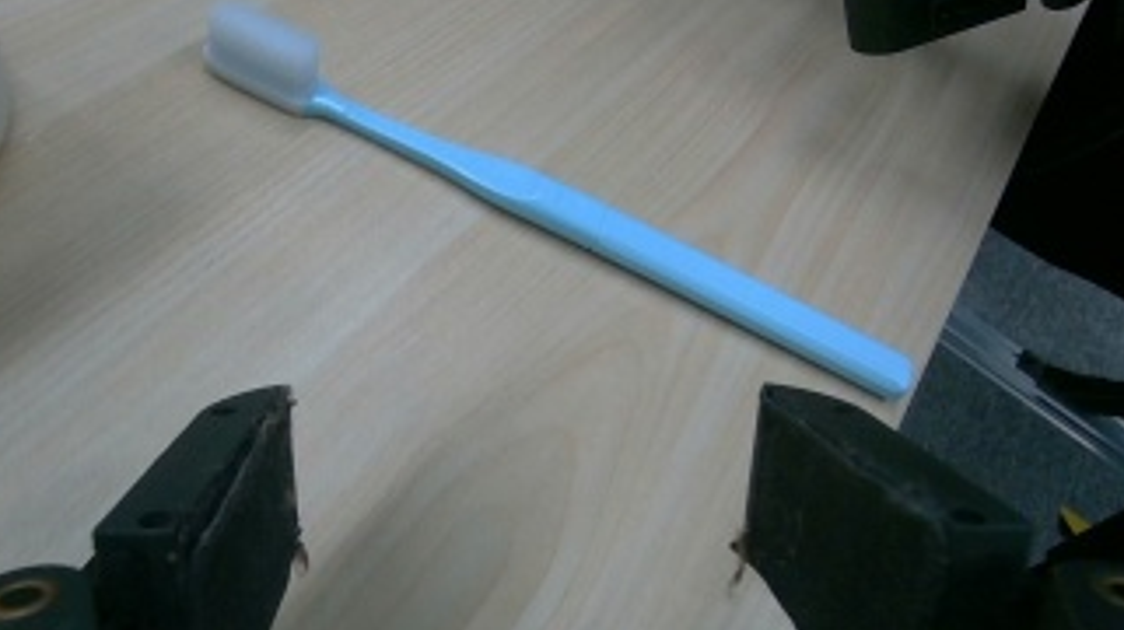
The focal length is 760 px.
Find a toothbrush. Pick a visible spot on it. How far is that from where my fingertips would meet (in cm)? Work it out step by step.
Where the fingertips would meet: pixel (530, 432), depth: about 11.4 cm
Toothbrush: pixel (260, 54), depth: about 17.7 cm
Forward = object depth - fingertip depth = 17.7 - 11.4 = 6.3 cm
Right of the fingertips: about -5.8 cm
Down from the fingertips: about -8.4 cm
Straight-line distance = sqrt(forward^2 + right^2 + down^2) = sqrt(6.3^2 + (-5.8)^2 + (-8.4)^2) = 12.0 cm
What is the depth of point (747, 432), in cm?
17.3
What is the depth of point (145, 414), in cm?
14.0
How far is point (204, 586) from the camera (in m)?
0.07
